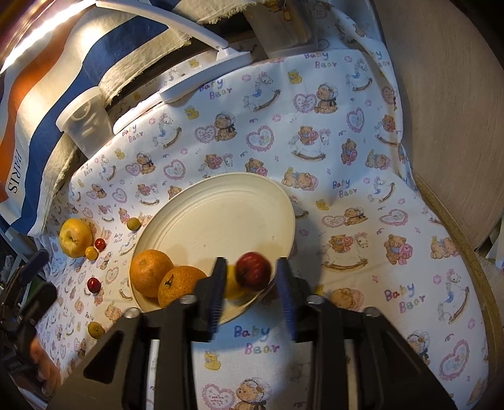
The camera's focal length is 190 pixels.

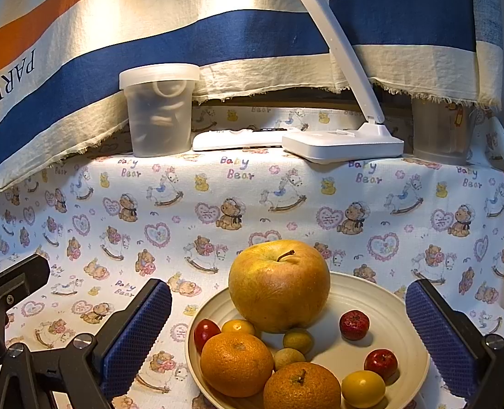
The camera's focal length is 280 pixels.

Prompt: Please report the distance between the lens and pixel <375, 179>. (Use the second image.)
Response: About 271 millimeters

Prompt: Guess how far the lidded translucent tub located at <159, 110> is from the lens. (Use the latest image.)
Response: About 304 millimeters

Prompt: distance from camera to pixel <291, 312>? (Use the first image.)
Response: About 74 millimeters

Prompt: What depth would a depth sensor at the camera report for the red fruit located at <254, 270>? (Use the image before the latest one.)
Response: About 114 millimeters

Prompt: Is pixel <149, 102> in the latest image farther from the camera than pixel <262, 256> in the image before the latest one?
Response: Yes

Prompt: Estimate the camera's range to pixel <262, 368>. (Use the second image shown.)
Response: About 163 millimeters

